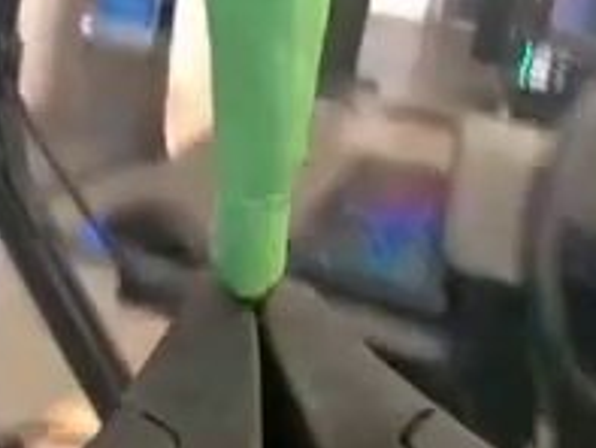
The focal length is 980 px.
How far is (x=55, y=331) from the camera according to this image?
0.507m

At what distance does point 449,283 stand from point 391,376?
74.3 cm

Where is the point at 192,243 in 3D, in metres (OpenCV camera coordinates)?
(-0.097, 0.017, 0.865)

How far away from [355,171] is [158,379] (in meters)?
1.079

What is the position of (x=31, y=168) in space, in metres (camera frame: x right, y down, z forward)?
(-0.145, -0.030, 0.515)

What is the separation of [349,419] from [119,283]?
0.816m

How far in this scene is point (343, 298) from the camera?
0.842 meters

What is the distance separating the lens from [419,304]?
83.7 cm

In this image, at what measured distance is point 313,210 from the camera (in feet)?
3.248

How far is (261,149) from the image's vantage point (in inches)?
3.80

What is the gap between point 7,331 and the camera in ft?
1.905

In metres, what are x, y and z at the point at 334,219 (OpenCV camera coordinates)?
(0.031, -0.006, 0.967)

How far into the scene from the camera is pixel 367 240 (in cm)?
92.5

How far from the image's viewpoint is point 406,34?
14.876 feet

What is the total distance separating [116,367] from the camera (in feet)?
1.679

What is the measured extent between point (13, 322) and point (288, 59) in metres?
0.524
